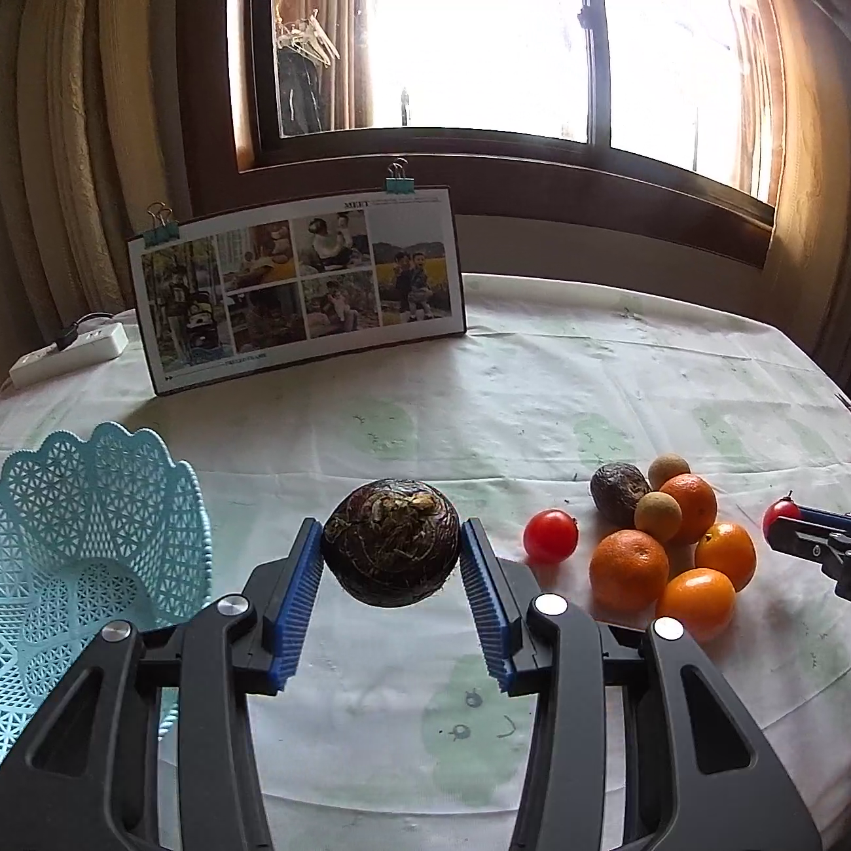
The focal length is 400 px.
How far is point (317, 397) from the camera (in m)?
0.304
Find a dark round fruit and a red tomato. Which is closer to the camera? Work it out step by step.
Dark round fruit: at (391, 539), depth ≈ 10.9 cm
Red tomato: at (550, 533), depth ≈ 17.5 cm
Compare the depths: 10.9 < 17.5
Closer: dark round fruit
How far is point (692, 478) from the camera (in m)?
0.175
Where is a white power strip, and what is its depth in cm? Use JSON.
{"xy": [103, 344], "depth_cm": 38.0}
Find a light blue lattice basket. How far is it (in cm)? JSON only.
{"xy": [92, 533], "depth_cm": 19.0}
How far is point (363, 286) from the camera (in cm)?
33.7
